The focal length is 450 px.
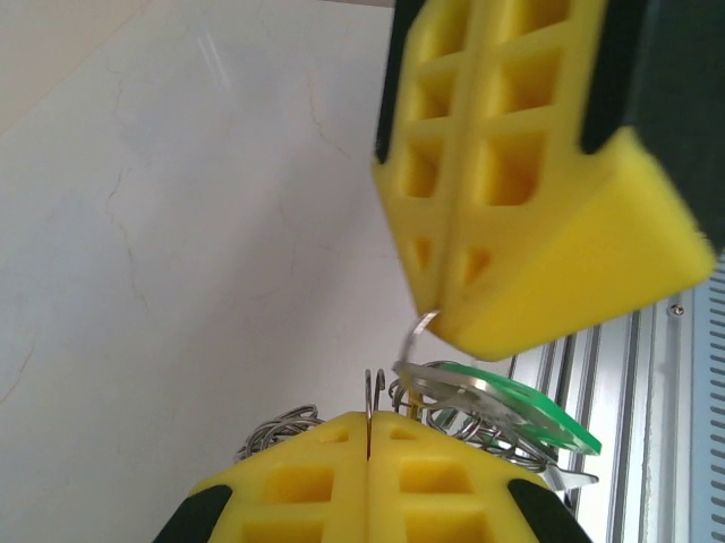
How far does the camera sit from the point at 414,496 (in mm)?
62

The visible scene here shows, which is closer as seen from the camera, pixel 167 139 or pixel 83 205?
pixel 83 205

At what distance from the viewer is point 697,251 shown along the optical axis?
6.1 cm

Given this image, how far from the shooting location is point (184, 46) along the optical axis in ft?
2.193

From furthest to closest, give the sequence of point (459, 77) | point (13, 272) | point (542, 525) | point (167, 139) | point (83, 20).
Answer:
1. point (83, 20)
2. point (167, 139)
3. point (13, 272)
4. point (459, 77)
5. point (542, 525)

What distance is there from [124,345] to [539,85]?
0.436 m

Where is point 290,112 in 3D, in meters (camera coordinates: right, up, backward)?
(-0.092, 0.201, -0.564)

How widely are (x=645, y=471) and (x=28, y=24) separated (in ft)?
2.808

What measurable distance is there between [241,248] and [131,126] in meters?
0.274

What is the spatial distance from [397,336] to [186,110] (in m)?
0.426

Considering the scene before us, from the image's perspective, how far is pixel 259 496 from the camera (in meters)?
0.064

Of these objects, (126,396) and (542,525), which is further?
(126,396)

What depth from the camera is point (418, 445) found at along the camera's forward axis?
0.075m

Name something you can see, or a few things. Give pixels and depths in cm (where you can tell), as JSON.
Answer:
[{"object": "desk", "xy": [170, 226], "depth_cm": 48.1}, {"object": "ridged aluminium rail", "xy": [663, 397], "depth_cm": 34.4}, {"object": "key", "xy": [459, 390]}, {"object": "keyring", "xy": [368, 398]}]

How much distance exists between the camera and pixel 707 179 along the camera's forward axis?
0.058 meters

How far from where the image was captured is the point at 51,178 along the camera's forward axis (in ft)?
1.774

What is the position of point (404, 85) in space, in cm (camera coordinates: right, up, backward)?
(0.8, 3.6, -8.7)

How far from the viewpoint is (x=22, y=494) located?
1.145 ft
